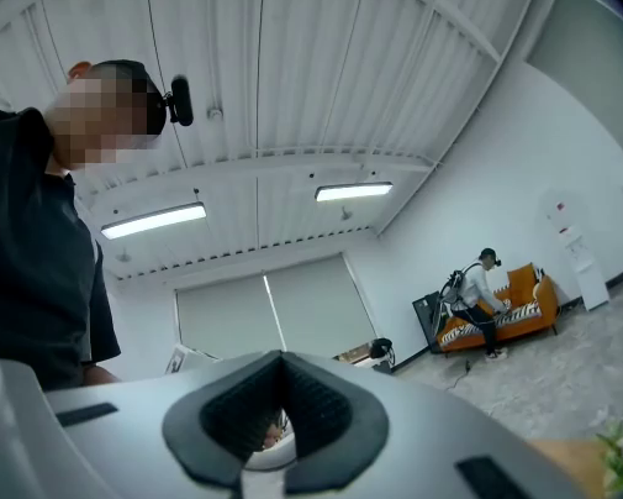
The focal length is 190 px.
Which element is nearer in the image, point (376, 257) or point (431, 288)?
point (431, 288)

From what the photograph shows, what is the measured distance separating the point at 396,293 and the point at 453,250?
147.2 cm

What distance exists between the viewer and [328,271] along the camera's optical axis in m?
3.881

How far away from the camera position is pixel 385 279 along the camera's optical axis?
3.927 m

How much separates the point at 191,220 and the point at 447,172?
3.941 m

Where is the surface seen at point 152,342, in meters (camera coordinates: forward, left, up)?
(2.221, 2.658, -1.565)

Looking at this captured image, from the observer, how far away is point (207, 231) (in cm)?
246.1

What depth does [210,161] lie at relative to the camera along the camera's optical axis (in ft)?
5.337

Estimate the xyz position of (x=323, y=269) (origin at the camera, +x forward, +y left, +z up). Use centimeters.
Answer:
(386.6, -25.9, -42.3)

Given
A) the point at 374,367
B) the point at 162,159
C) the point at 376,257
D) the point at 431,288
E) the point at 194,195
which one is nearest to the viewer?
the point at 162,159

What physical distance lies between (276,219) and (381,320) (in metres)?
2.765

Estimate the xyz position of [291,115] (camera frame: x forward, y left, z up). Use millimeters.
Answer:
(1576, 155, 1284)

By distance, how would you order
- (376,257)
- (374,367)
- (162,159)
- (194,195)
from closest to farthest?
(162,159) < (194,195) < (374,367) < (376,257)

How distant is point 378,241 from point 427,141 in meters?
2.421

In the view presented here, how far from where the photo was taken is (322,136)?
1.906 meters

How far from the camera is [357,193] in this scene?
2366 mm

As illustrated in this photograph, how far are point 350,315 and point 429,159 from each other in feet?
10.019

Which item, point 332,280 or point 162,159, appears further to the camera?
point 332,280

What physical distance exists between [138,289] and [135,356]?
1.234 m

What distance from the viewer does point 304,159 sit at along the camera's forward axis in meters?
1.986

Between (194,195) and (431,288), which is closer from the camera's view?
(194,195)

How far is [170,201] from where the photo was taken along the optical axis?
1.760 metres

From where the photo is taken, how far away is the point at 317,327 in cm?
322.4
